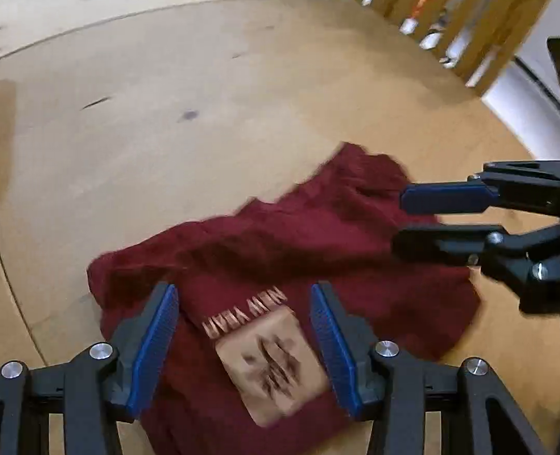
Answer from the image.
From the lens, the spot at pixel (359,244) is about 19.6 cm away.
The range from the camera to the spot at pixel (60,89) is 20.6 cm.
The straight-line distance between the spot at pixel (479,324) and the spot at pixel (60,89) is 40.9 cm.
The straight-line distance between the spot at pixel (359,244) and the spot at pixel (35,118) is 25.9 cm.
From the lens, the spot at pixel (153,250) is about 16.6 cm away.
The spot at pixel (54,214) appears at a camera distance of 16.1 cm.
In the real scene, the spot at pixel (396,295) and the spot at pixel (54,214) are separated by 21.9 cm, point to point.
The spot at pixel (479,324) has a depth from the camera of 22.4 cm.
